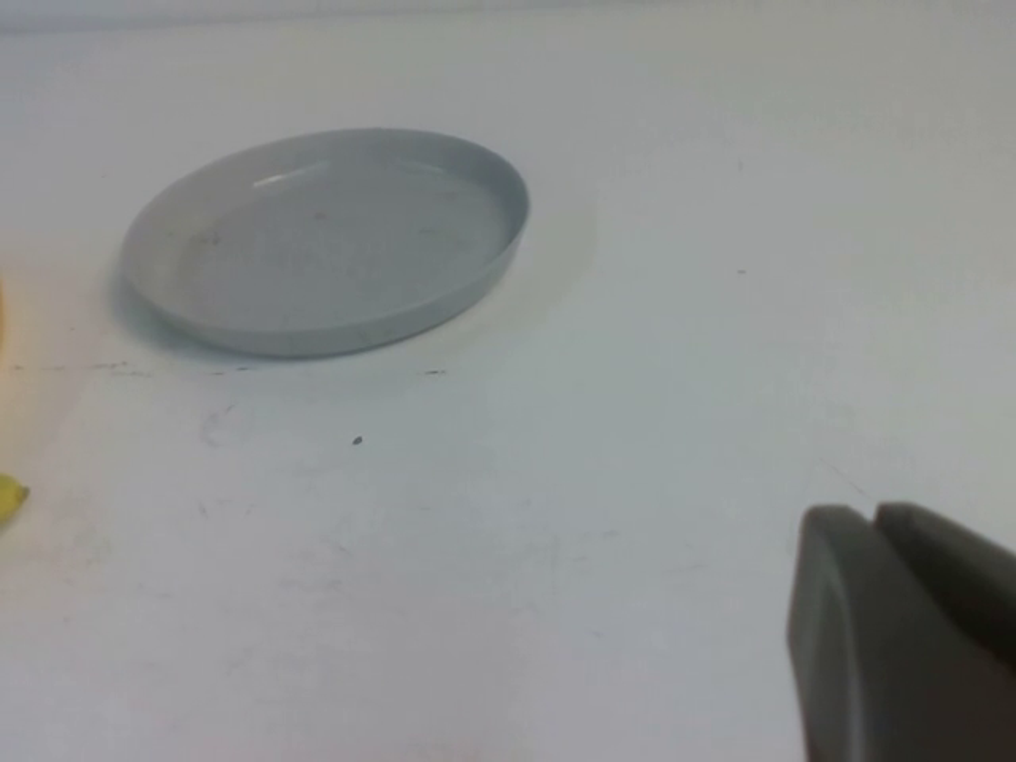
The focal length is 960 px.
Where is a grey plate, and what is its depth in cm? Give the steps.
Position in the image: (329, 242)
Opposite edges: (126, 272), (525, 215)
Span in pixels = √((525 − 126)² + (272 − 215)²) = 403 px
Real span ≈ 17.7 cm
Depth = focal length × real span / span in pixels = 960 × 17.7 / 403 = 42.2 cm
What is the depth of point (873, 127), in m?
0.524
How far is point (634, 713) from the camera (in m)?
0.253
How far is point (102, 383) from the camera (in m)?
0.382
